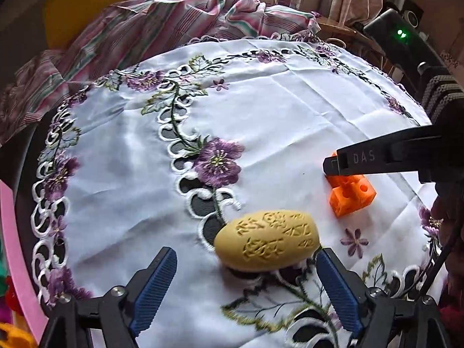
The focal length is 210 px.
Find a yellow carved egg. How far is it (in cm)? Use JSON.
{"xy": [261, 241], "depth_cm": 12.9}
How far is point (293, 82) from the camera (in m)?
0.30
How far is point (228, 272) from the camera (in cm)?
14.1
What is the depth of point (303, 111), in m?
0.26
